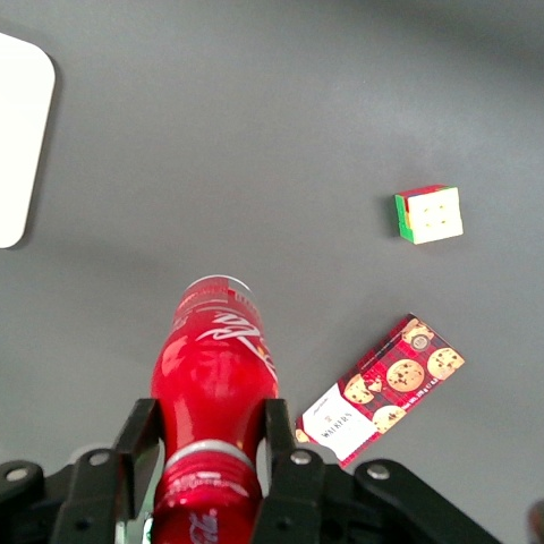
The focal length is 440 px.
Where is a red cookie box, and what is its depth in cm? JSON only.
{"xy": [413, 359], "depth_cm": 57.2}
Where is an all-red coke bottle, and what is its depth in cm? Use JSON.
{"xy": [213, 379], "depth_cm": 15.9}
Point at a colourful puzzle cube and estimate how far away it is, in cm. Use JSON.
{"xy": [427, 210], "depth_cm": 50.5}
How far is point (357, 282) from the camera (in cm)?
58.9
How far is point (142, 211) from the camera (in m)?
0.582
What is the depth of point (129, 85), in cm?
54.1
